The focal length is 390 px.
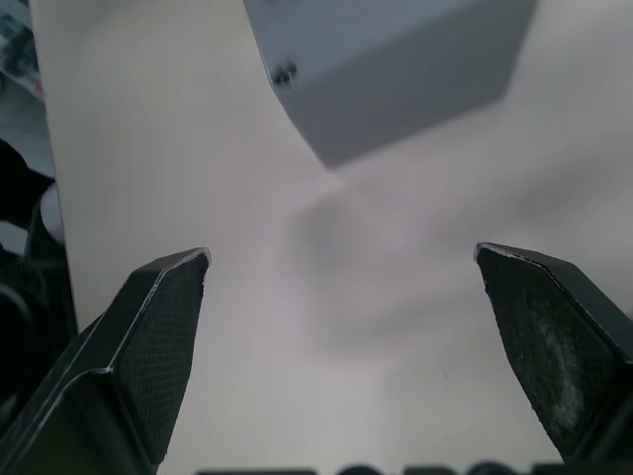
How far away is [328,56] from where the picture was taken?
109 millimetres

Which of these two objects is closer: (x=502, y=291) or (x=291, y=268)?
(x=502, y=291)

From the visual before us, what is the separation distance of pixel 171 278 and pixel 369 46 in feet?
0.266

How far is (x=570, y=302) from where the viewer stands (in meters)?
0.067

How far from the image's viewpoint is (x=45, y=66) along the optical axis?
0.248 metres

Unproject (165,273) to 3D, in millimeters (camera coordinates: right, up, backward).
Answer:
(-30, -8, -75)

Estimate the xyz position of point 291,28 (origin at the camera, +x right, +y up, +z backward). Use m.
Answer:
(-0.009, 0.061, -0.114)

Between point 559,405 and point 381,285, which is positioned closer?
point 559,405

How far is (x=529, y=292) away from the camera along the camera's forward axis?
3.10 inches

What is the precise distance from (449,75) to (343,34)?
0.038 meters

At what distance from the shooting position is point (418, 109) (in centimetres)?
13.7

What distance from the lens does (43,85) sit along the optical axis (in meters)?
0.245

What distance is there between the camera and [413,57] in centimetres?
11.3

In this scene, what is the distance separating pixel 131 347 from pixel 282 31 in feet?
0.317

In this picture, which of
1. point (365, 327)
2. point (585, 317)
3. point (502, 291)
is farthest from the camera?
point (365, 327)

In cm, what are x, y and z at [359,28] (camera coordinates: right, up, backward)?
(1.1, 5.8, -11.0)

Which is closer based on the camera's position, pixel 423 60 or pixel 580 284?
pixel 580 284

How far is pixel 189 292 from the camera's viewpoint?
8.7 cm

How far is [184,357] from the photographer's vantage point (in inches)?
3.19

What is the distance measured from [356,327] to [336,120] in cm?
7.3

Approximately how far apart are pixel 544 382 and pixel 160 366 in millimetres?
73

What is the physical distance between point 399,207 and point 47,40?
0.865 ft

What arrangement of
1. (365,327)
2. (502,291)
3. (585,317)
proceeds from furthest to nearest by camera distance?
(365,327) > (502,291) > (585,317)
